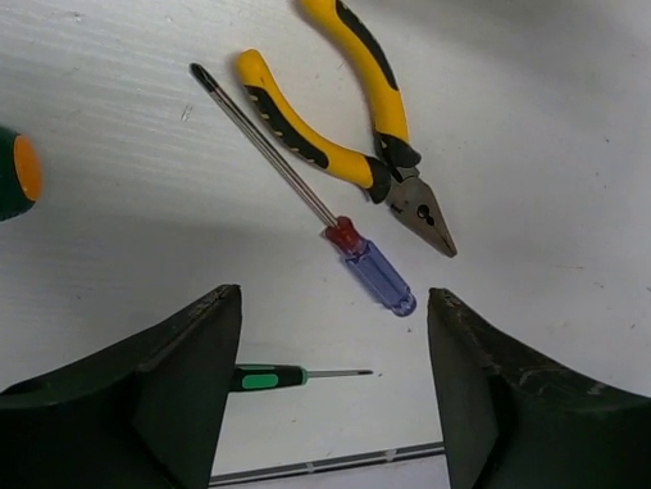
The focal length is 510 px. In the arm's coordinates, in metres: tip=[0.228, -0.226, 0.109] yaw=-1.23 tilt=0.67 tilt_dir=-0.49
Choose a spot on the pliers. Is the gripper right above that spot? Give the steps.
Pliers: at (392, 179)
Spot straight below the gripper: (231, 196)
Offset right in the image ≈ 0.077 m
Offset up in the image ≈ -0.001 m
Image right, in the arm's axes = (cos(yaw), sin(yaw)) = (cos(-1.23), sin(-1.23)) = (0.334, -0.942)
Image up, in the arm's axes = (-sin(yaw), cos(yaw)) = (0.942, 0.334)
Move = offset right · image right + offset up · image up = 0.077 · (0.334, -0.942) + (-0.001) · (0.942, 0.334) = (0.025, -0.073) m
New position = tip + move = (0.228, -0.226) + (0.025, -0.073) = (0.253, -0.299) m
Length of the move = √(0.025² + (-0.073)²) = 0.077 m
Lined up (within 0.02 m)? 0.077 ≥ 0.02, so no
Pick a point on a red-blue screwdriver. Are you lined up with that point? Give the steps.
Red-blue screwdriver: at (364, 258)
Spot straight below the gripper: (231, 196)
Offset right in the image ≈ 0.061 m
Offset up in the image ≈ -0.041 m
Image right, in the arm's axes = (cos(yaw), sin(yaw)) = (cos(-1.23), sin(-1.23)) = (0.334, -0.942)
Image up, in the arm's axes = (-sin(yaw), cos(yaw)) = (0.942, 0.334)
Move = offset right · image right + offset up · image up = 0.061 · (0.334, -0.942) + (-0.041) · (0.942, 0.334) = (-0.018, -0.071) m
New position = tip + move = (0.228, -0.226) + (-0.018, -0.071) = (0.210, -0.297) m
Length of the move = √((-0.018)² + (-0.071)²) = 0.073 m
Lined up (within 0.02 m)? 0.073 ≥ 0.02, so no
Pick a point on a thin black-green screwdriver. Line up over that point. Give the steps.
Thin black-green screwdriver: at (250, 377)
Spot straight below the gripper: (231, 196)
Offset right in the image ≈ -0.002 m
Offset up in the image ≈ -0.097 m
Image right, in the arm's axes = (cos(yaw), sin(yaw)) = (cos(-1.23), sin(-1.23)) = (0.334, -0.942)
Image up, in the arm's axes = (-sin(yaw), cos(yaw)) = (0.942, 0.334)
Move = offset right · image right + offset up · image up = -0.002 · (0.334, -0.942) + (-0.097) · (0.942, 0.334) = (-0.092, -0.031) m
New position = tip + move = (0.228, -0.226) + (-0.092, -0.031) = (0.136, -0.257) m
Length of the move = √((-0.092)² + (-0.031)²) = 0.097 m
Lined up before the move (within 0.02 m)? 0.097 ≥ 0.02, so no
